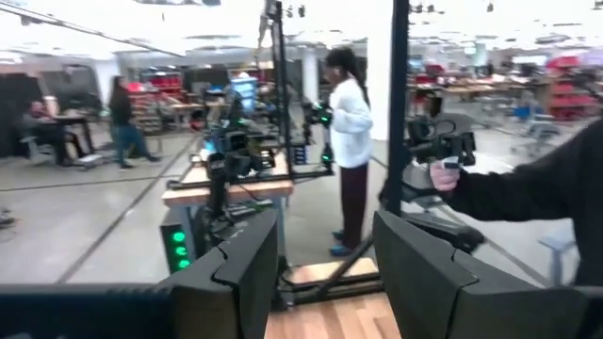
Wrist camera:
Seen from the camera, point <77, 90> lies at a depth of 5355 mm.
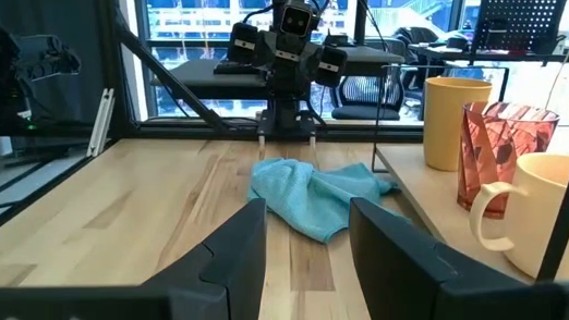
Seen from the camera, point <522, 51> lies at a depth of 2105 mm.
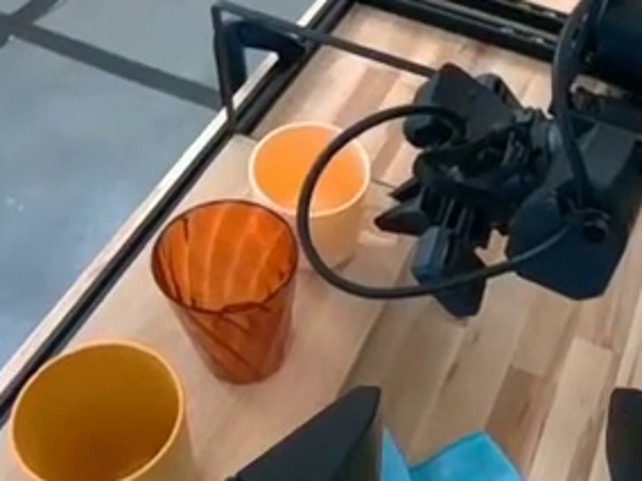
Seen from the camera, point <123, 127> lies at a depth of 2041 mm.
